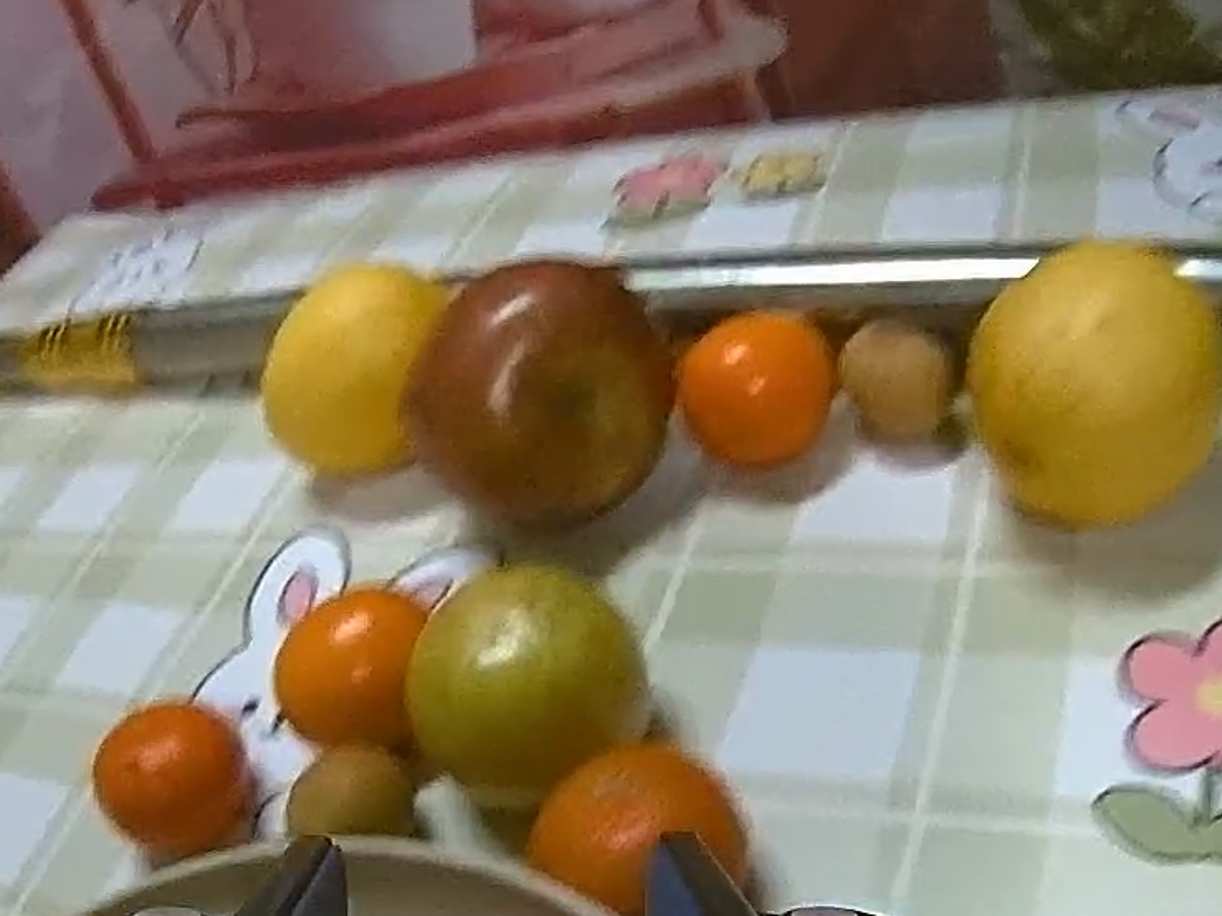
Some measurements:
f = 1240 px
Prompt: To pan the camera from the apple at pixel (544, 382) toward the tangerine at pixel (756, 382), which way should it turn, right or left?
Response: right

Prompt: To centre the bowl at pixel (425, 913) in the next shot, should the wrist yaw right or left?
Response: left

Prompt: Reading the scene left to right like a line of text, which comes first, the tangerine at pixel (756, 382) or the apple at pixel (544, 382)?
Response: the apple

